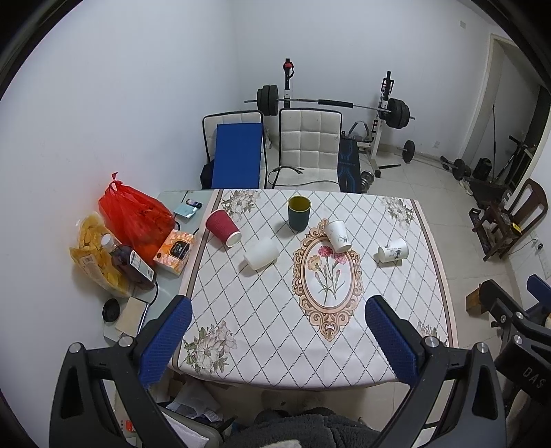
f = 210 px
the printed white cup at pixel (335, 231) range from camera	65.3 cm.
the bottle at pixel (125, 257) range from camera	49.0 cm.
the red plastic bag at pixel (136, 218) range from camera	59.4 cm.
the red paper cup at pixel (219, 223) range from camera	67.4 cm.
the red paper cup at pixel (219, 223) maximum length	13.2 cm.
